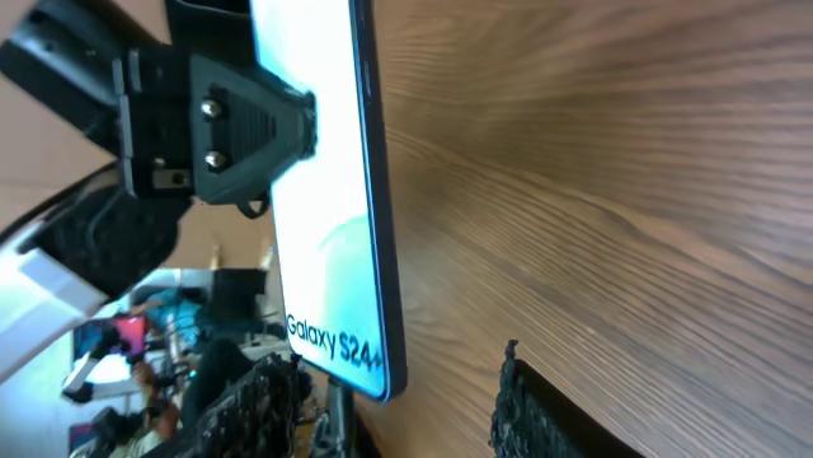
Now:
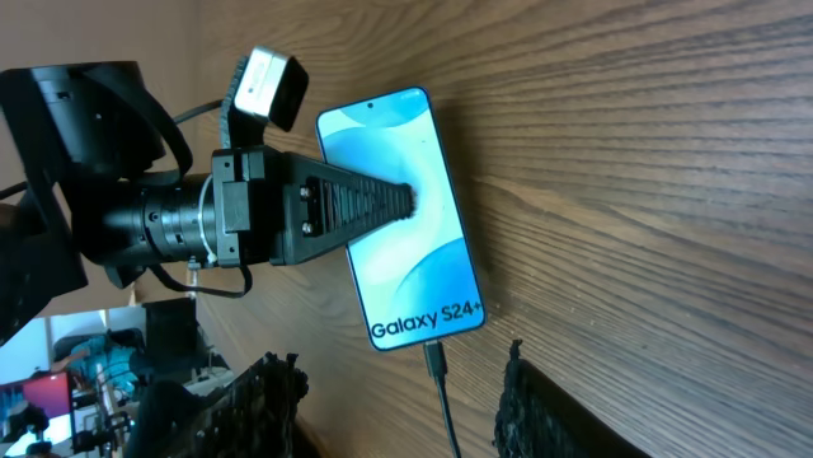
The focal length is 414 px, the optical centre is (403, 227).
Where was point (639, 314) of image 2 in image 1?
[763, 370]
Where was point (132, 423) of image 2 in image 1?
[192, 373]
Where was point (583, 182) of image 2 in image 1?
[712, 218]
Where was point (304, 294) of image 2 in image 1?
hidden
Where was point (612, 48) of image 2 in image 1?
[774, 78]
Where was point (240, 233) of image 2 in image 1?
moved
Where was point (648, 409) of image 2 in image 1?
out of view
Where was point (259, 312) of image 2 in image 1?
hidden
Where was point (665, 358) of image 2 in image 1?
[791, 423]
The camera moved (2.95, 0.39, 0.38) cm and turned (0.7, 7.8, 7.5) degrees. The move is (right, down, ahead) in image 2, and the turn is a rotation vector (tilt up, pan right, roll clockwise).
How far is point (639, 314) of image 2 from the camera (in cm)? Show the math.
In image 1: (763, 370)
Lens distortion: small
Without the rotation = (763, 370) rotated by (-0.7, -7.8, -7.5) degrees = (689, 321)
Disparity in x = 689 − 639 = 50 px
Pixels from centre = 689 − 403 = 286 px
Depth = (focal length × move right − pixels from centre × move ahead) / disparity = (414 × 2.95 − 286 × 0.38) / 50 = (1221.3 − 108.68) / 50 = 1112.62 / 50 = 22.3 cm
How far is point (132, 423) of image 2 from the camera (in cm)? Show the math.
In image 1: (192, 373)
Lens distortion: small
Without the rotation = (192, 373) rotated by (-0.7, -7.8, -7.5) degrees = (138, 423)
Disparity in x = 138 − 132 = 6 px, too small to triangulate
Estimated depth ≈ 162.5 cm
